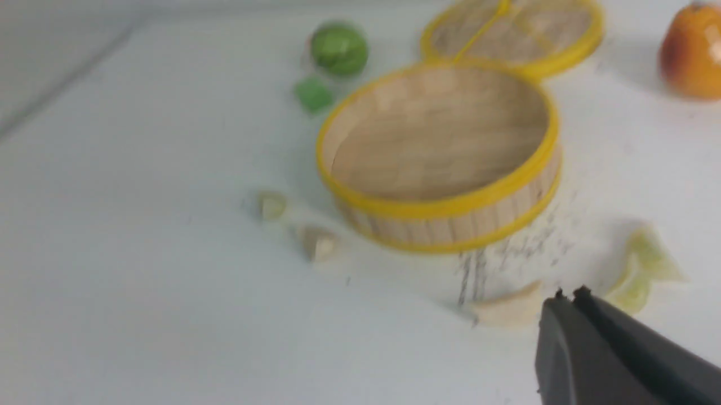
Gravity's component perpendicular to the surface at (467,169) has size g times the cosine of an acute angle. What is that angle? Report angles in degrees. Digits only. 3
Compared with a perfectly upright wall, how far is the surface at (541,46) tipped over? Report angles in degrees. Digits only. 77
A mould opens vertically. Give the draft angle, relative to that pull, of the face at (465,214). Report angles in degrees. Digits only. 2
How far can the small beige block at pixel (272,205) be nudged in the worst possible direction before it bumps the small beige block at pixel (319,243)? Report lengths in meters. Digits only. 0.041
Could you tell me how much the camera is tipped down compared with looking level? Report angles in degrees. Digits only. 43
